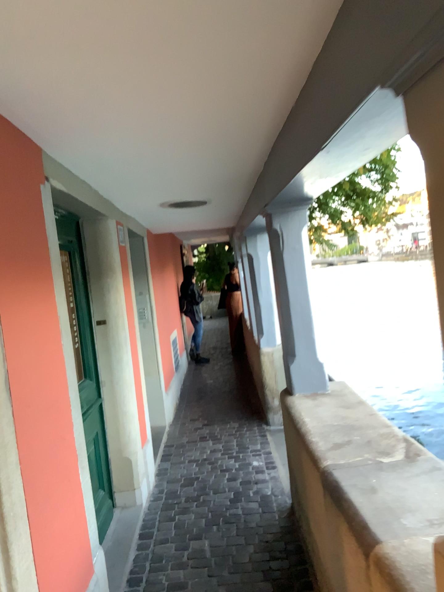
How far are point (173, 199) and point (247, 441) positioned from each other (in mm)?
2227

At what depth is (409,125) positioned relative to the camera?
0.96 m

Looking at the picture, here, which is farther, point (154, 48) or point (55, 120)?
point (55, 120)

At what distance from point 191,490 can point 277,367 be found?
1.53 m

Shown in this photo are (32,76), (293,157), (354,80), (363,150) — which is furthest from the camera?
(293,157)

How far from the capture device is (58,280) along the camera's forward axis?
2.00 meters

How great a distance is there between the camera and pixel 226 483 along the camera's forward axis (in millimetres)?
3521

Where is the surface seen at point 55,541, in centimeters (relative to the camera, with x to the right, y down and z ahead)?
(-56, 86, 168)

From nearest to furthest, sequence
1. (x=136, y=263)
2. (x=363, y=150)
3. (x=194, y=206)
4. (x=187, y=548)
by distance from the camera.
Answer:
(x=363, y=150)
(x=187, y=548)
(x=194, y=206)
(x=136, y=263)

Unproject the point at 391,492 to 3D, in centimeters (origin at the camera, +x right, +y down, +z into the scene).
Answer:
(54, 64, 156)

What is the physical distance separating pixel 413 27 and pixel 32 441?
148 cm

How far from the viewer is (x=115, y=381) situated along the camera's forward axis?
325 centimetres

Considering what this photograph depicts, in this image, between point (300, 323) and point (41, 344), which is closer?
point (41, 344)

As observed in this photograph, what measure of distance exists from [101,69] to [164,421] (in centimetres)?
400

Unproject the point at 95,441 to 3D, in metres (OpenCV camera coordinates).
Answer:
(-0.71, 0.86, 2.78)

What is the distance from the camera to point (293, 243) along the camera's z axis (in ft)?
9.44

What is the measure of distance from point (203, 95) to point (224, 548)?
90.8 inches

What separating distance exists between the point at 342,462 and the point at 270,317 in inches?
109

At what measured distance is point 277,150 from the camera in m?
2.16

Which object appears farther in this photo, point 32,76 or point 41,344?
point 41,344

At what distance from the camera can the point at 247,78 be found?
1539 millimetres

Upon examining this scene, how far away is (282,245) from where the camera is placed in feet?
9.55

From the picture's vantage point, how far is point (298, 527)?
267 cm
